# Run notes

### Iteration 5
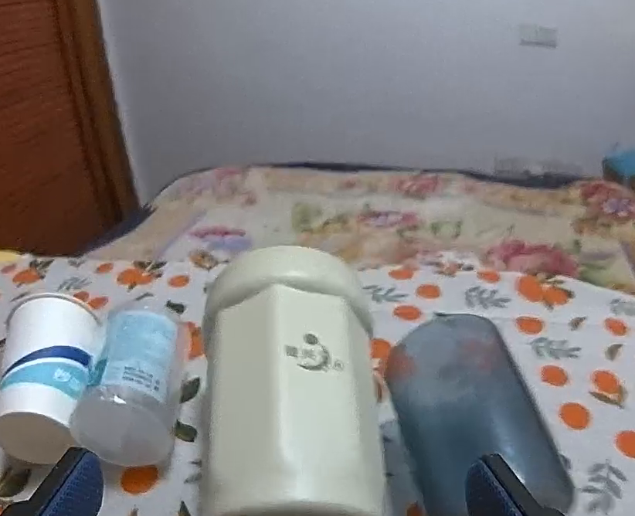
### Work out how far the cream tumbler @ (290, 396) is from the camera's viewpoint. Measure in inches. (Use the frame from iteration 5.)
6.6 inches

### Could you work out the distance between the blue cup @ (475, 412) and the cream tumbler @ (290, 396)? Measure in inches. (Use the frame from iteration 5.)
2.9 inches


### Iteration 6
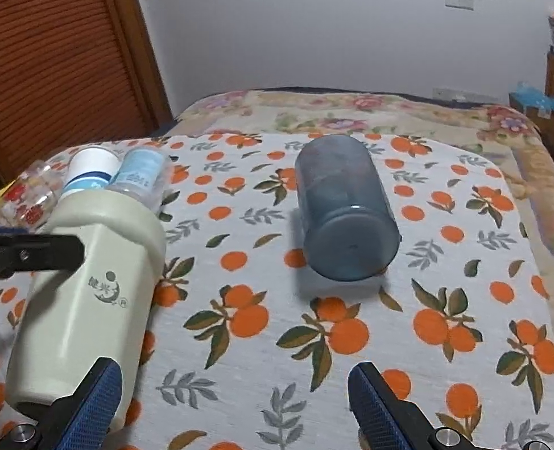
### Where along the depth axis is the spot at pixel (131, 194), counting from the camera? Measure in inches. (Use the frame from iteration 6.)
10.8 inches


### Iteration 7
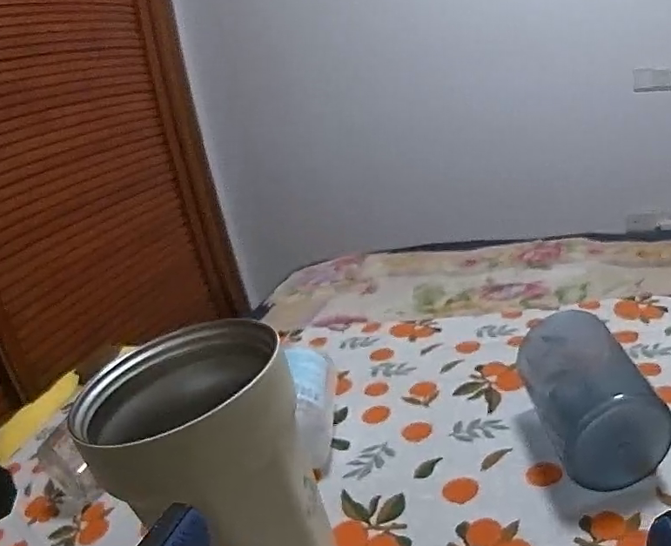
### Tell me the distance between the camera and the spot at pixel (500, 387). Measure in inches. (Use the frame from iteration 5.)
7.1 inches

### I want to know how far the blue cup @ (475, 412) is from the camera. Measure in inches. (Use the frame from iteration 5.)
6.8 inches

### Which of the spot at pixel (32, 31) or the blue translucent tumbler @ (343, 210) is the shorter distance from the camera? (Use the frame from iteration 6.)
the blue translucent tumbler @ (343, 210)

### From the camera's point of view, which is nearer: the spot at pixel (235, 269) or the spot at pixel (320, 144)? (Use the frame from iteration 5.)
the spot at pixel (235, 269)

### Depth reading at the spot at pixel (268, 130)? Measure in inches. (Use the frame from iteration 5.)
85.7 inches

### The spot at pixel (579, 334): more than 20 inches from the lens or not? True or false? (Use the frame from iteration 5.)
false

